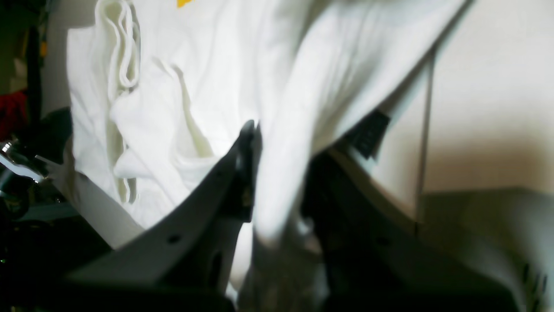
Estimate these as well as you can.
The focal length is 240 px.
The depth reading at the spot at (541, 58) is 6.5 cm.
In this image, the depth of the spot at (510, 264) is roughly 7.5 cm.
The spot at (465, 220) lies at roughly 8.2 cm from the camera.
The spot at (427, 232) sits 8.9 cm from the camera.
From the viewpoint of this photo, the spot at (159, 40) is 17.6 cm away.
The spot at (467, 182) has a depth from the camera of 8.0 cm.
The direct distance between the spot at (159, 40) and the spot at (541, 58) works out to 20.5 cm.
